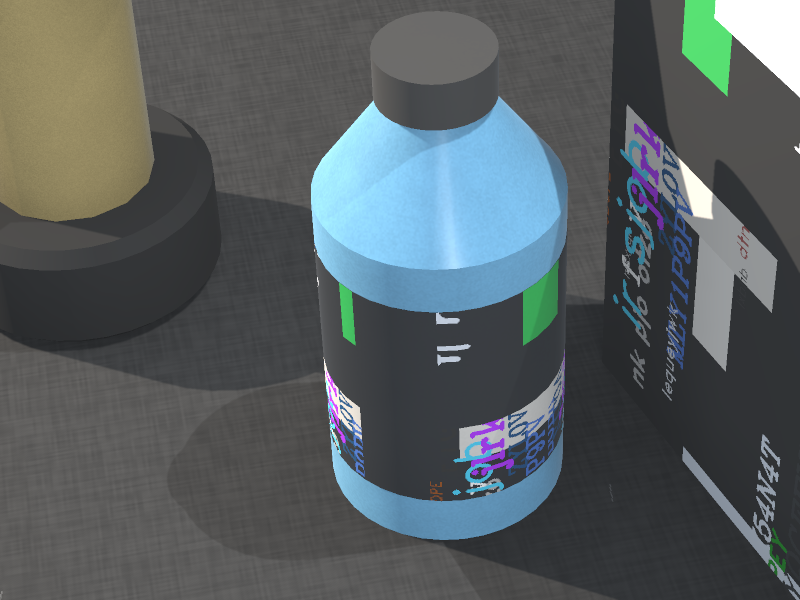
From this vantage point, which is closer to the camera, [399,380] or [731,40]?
[731,40]

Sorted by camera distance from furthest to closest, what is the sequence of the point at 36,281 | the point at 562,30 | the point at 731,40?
1. the point at 562,30
2. the point at 36,281
3. the point at 731,40

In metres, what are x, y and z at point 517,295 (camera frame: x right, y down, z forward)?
(0.028, -0.001, 0.508)

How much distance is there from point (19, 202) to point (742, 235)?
219 mm

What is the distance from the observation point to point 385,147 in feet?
1.628

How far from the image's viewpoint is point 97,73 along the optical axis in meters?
0.581

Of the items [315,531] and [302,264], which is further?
[302,264]

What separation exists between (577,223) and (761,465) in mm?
144

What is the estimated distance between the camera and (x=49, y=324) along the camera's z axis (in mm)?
612

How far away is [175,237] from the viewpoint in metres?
0.610

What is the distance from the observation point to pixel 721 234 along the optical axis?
1.675 ft

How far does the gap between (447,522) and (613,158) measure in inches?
4.13

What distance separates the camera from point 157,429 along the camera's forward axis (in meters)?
0.592

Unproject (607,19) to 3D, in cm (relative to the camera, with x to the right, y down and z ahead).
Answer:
(7.2, -9.8, 73.7)

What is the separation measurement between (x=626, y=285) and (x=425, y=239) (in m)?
0.096

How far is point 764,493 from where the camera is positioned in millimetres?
534

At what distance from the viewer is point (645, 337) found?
571 mm
